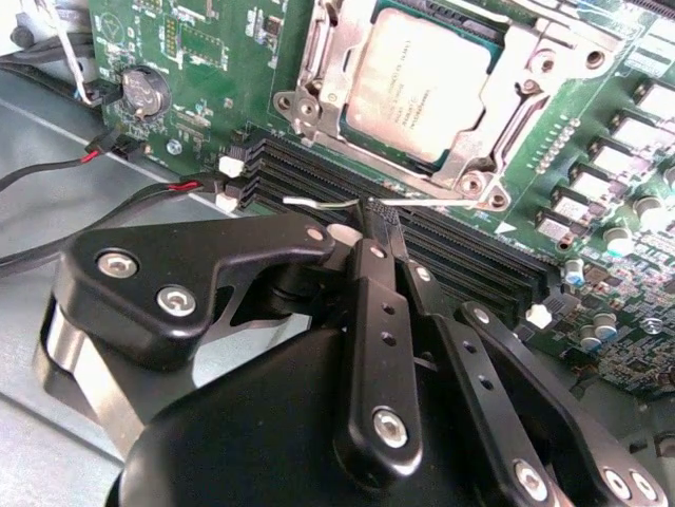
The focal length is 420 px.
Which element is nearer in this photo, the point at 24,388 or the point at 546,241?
the point at 24,388

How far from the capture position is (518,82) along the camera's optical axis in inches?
5.16

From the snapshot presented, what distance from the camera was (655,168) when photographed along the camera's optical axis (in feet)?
0.449

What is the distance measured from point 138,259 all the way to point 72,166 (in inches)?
5.74

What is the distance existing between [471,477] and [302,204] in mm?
140

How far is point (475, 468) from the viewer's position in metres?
0.070

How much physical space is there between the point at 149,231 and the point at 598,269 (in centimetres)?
16.2

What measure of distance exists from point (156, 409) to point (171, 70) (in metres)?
0.162

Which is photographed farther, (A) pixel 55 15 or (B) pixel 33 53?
(B) pixel 33 53

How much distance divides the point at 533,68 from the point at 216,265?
11.1cm

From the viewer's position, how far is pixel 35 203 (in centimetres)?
18.4

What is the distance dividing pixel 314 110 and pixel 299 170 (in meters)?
0.033

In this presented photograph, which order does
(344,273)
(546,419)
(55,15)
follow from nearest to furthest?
1. (546,419)
2. (344,273)
3. (55,15)

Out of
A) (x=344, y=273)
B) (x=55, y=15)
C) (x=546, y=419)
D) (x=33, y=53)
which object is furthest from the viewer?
(x=33, y=53)

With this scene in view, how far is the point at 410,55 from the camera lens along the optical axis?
13.6cm

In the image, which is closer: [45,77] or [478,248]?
[478,248]

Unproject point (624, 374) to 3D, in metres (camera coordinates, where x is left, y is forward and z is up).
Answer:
(-0.134, 0.192, -0.057)

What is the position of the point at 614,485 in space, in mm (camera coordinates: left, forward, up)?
(-51, 76, -43)

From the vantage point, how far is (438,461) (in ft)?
0.232

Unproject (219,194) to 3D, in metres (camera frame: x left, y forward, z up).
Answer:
(0.054, 0.192, 0.026)

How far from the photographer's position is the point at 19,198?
183mm

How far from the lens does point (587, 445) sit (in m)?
0.083

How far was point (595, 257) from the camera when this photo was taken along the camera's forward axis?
0.163m
